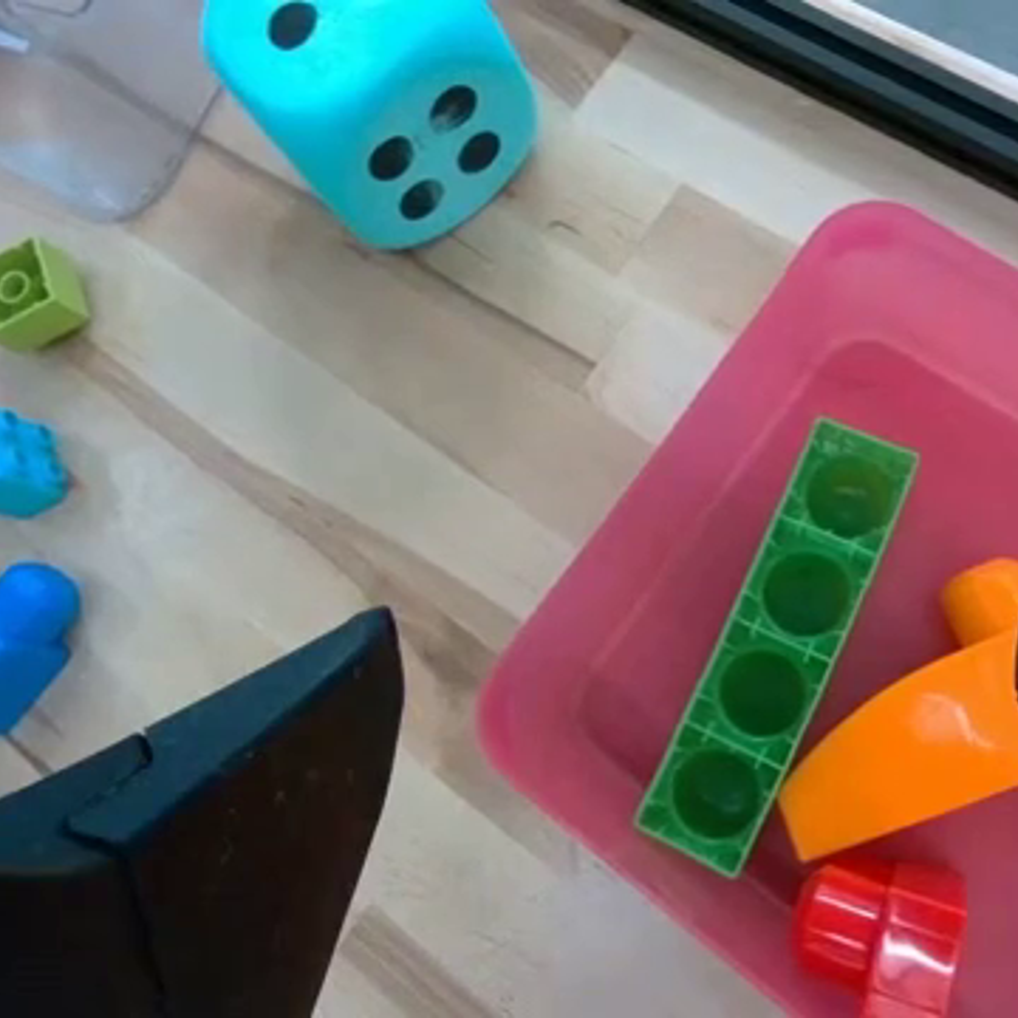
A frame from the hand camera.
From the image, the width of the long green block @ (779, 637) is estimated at 3.1 cm.
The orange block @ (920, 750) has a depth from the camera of 24.5 cm.
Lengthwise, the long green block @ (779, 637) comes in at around 12.5 cm.
